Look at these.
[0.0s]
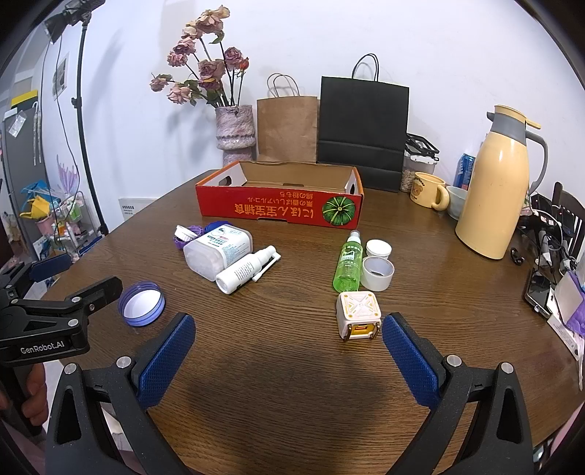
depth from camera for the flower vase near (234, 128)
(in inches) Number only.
23.8
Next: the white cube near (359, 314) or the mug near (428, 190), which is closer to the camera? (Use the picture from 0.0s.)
white cube
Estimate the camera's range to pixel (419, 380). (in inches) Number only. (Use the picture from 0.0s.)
2.5
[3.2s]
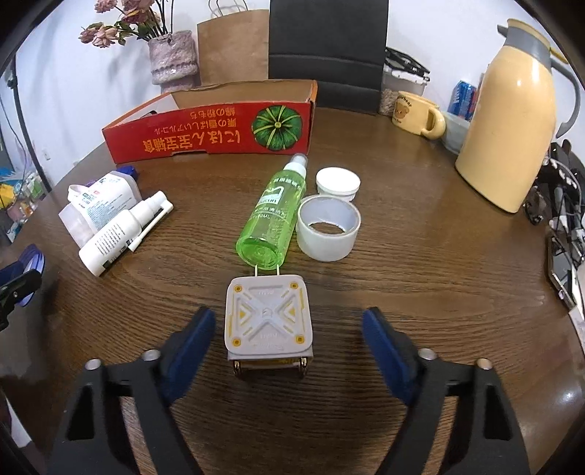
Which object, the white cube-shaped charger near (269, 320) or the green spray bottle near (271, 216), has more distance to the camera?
green spray bottle
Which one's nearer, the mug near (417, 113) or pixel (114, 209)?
pixel (114, 209)
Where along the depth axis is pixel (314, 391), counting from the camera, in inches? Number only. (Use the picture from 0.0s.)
6.7
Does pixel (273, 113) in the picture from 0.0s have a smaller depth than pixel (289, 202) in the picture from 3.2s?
Nope
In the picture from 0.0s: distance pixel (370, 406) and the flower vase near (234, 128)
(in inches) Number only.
28.3
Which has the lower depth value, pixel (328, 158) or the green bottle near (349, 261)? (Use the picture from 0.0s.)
green bottle near (349, 261)
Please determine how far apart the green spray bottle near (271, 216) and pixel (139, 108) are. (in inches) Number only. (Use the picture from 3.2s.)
15.3
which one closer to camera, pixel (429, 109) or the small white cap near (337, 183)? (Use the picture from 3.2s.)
small white cap near (337, 183)
